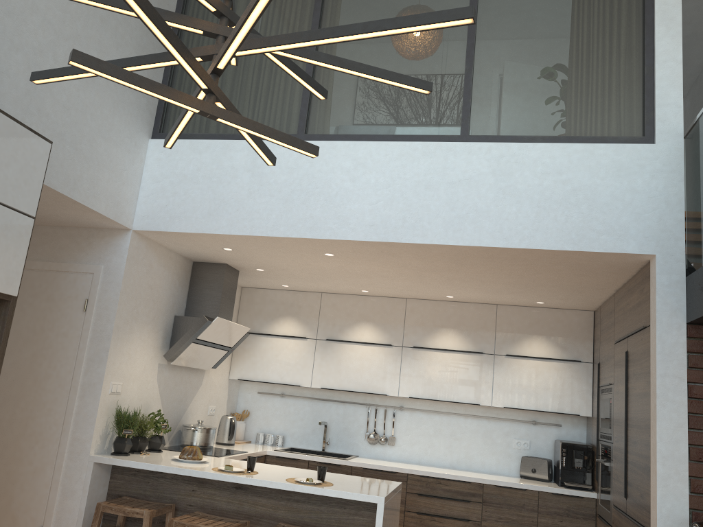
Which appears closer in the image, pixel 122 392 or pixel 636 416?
pixel 636 416

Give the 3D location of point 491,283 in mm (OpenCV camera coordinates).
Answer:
(1116, 156, 4840)

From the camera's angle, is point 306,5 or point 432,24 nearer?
point 432,24

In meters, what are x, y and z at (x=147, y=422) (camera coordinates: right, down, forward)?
(-1.50, 1.17, 4.47)

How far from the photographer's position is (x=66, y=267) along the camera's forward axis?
14.4 feet

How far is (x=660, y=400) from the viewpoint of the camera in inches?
133

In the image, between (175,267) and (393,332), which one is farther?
(393,332)

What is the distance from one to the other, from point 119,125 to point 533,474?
14.7ft

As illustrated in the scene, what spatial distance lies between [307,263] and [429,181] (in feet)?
4.34

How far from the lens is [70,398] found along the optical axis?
4.13 meters

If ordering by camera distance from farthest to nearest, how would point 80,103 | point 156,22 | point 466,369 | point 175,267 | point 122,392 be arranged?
1. point 466,369
2. point 175,267
3. point 122,392
4. point 80,103
5. point 156,22

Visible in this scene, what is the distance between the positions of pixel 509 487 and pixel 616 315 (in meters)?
1.71

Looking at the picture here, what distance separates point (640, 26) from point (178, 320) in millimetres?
3996

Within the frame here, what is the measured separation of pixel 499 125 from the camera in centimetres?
401

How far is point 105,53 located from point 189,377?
272cm

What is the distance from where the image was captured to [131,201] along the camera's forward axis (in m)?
4.33

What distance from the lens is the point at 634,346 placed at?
3.97m

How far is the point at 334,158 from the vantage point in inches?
163

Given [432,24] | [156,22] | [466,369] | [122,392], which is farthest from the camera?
[466,369]

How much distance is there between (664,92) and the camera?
379 cm

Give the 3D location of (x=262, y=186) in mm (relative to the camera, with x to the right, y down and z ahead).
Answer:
(-616, -530, 4215)

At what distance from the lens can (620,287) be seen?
4502 millimetres

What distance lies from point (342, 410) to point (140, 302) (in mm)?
2501
